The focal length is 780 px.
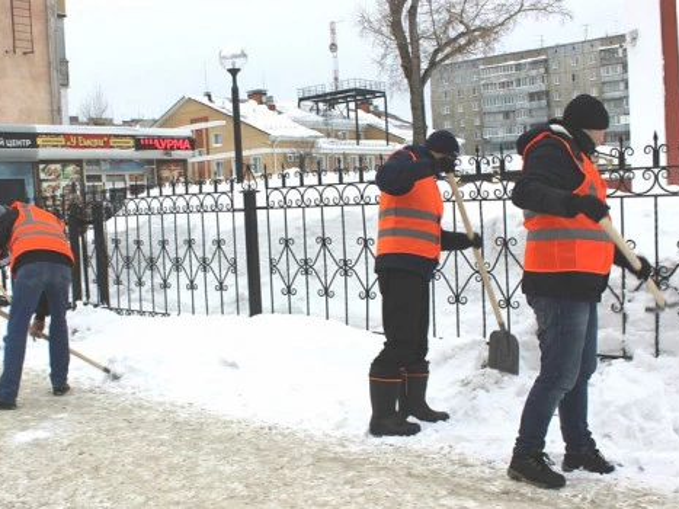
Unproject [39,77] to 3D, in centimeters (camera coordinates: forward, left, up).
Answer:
(2692, 1042, 615)

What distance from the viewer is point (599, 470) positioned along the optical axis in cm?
388

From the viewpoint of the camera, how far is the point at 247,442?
4661 millimetres

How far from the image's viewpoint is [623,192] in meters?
5.47

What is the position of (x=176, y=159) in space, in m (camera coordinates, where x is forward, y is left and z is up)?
(29.28, 6.14, 3.59)

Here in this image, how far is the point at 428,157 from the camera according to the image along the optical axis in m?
4.43

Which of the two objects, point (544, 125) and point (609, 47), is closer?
point (544, 125)

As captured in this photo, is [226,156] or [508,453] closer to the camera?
[508,453]

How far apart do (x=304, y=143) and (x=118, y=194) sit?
3527 cm

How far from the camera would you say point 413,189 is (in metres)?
4.48

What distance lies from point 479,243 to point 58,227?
333cm

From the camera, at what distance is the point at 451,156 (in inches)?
174

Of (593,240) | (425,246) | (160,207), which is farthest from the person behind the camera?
(160,207)

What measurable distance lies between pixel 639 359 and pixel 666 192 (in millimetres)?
1141

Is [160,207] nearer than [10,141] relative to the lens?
Yes

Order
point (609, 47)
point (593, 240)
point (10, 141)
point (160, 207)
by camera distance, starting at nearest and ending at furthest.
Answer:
1. point (593, 240)
2. point (160, 207)
3. point (10, 141)
4. point (609, 47)

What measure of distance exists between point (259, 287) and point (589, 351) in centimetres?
415

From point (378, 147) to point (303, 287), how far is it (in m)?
34.6

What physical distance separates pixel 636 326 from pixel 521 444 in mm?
1897

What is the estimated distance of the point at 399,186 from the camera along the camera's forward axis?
427cm

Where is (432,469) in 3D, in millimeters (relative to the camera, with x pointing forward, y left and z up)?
(4090, -486, -1121)

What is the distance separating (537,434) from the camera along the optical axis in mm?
3732

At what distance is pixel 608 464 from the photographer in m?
3.90
